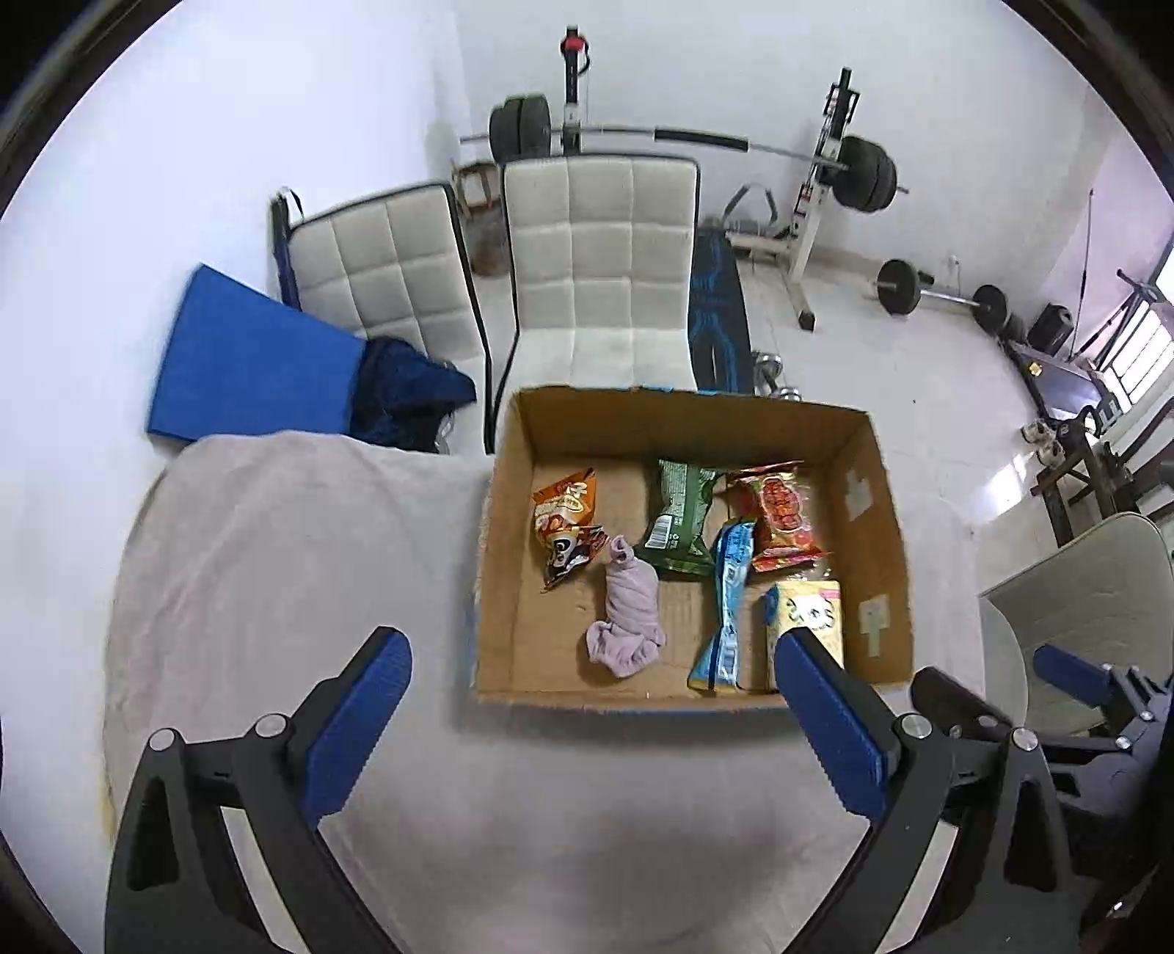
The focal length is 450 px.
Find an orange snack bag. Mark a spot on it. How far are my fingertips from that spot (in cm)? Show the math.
Where the fingertips would meet: at (588, 618), depth: about 13.1 cm
Orange snack bag: at (566, 518), depth: about 38.0 cm
Forward = object depth - fingertip depth = 38.0 - 13.1 = 24.9 cm
Right of the fingertips: about -1.9 cm
Down from the fingertips: about -2.0 cm
Total distance = sqrt(forward^2 + right^2 + down^2) = sqrt(24.9^2 + (-1.9)^2 + (-2.0)^2) = 25.1 cm
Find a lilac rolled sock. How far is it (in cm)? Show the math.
Position in the image: (628, 617)
Edge pixels: (615, 677), (645, 562)
Size in the image = sqrt((645 - 615)^2 + (677 - 562)^2) = 119 px
Physical size: about 9.8 cm
Depth = focal length * physical size / size in the image = 450 * 9.8 / 119 = 37.1 cm
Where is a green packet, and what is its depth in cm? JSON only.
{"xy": [679, 518], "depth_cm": 38.3}
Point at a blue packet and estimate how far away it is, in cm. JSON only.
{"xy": [727, 595], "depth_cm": 37.2}
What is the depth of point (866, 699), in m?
0.07
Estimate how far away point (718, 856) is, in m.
0.29
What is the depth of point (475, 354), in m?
0.98
